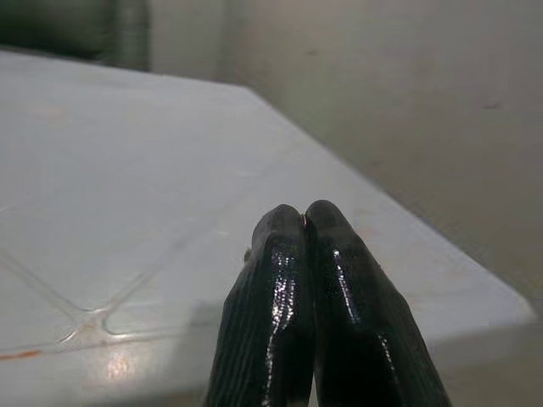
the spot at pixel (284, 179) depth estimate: 379 millimetres
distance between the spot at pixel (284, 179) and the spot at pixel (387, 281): 314 millimetres
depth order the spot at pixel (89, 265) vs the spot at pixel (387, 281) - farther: the spot at pixel (89, 265)
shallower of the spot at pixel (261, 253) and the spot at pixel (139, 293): the spot at pixel (261, 253)
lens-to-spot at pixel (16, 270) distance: 180 millimetres
